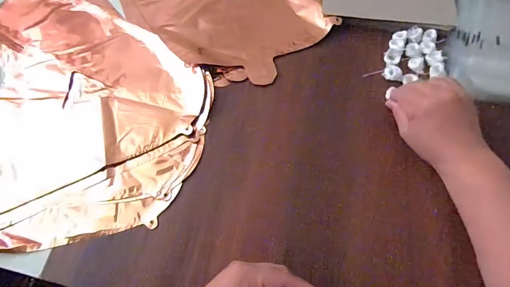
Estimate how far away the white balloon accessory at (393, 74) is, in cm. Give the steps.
Edge pixels: (381, 74), (402, 74)
Real size ≈ 2.9 cm
Apparent size = 402 - 381 = 21 px
Focal length ≈ 290 px
Depth = focal length * real size / apparent size = 290 * 2.9 / 21 = 40.0 cm
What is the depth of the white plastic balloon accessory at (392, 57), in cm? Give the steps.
Edge pixels: (383, 56), (401, 56)
Real size ≈ 2.5 cm
Apparent size = 401 - 383 = 18 px
Depth = focal length * real size / apparent size = 290 * 2.5 / 18 = 40.3 cm
